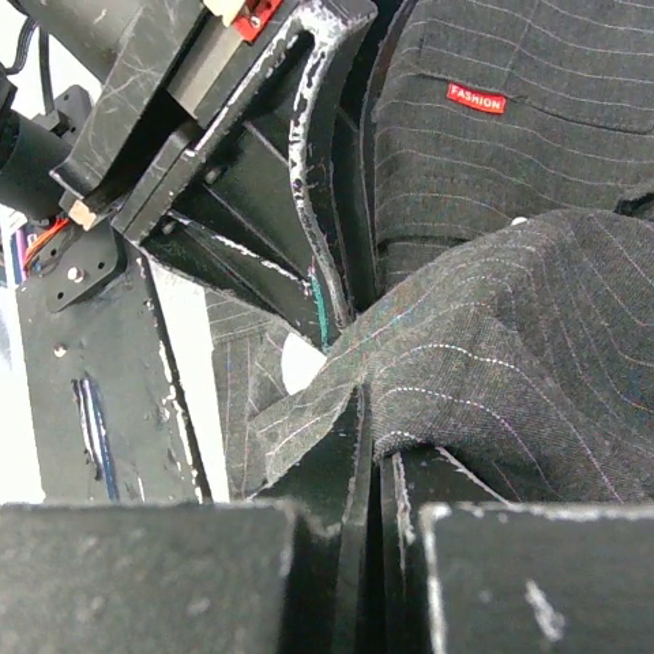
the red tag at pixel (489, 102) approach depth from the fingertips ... 13.5 centimetres
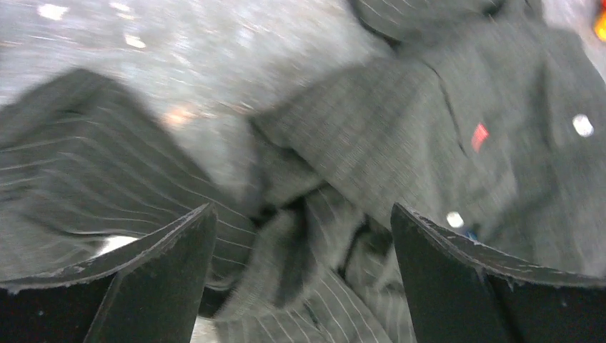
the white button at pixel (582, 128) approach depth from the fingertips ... 10.9 centimetres
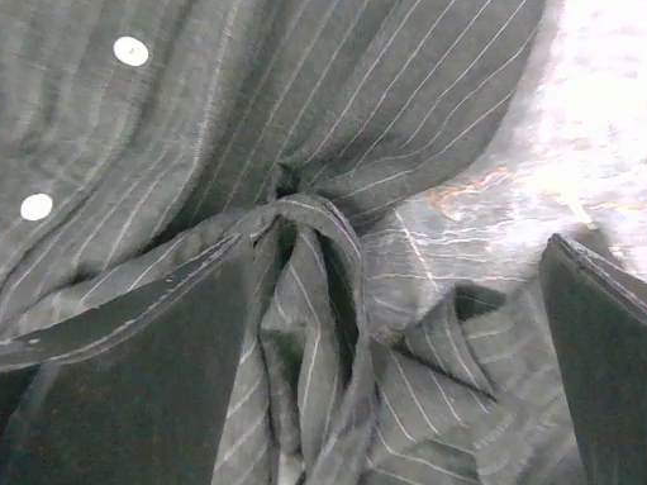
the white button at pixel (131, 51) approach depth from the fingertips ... 11.7 centimetres
